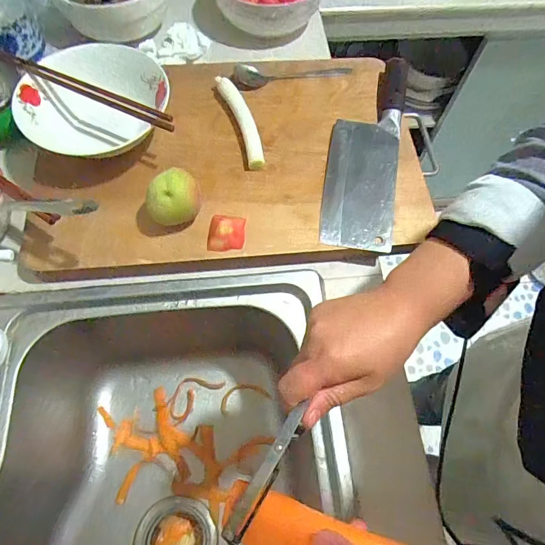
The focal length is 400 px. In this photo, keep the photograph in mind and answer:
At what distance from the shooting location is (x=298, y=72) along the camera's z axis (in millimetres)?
577

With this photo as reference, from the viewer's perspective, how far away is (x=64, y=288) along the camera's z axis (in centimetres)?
46.4

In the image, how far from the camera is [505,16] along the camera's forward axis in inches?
28.43

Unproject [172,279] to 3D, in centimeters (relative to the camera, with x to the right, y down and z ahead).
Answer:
(-11.7, 0.8, 47.1)

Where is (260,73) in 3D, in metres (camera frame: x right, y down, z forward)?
(-0.018, -0.283, 0.572)

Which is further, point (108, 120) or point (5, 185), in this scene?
point (108, 120)

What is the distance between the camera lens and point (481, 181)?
30.5 centimetres

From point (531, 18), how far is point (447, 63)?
172 mm

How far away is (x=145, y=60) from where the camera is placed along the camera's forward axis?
0.503m

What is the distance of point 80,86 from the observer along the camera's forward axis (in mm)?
472

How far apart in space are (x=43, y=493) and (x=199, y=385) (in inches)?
9.29

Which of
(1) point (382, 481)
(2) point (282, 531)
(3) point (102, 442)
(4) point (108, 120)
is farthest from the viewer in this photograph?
(3) point (102, 442)

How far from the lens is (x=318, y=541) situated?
0.244 meters

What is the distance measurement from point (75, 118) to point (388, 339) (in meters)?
0.476

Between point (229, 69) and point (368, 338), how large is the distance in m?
0.459

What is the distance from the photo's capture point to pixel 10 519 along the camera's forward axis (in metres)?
0.499

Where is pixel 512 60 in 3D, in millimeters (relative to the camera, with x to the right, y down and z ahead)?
(521, -461, 874)

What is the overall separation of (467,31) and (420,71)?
146 mm

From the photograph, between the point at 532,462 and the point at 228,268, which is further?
the point at 228,268

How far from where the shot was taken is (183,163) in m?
0.518

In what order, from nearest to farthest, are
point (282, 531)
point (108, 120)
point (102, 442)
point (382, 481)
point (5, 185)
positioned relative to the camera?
point (282, 531), point (382, 481), point (5, 185), point (108, 120), point (102, 442)

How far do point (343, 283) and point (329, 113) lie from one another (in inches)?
9.54
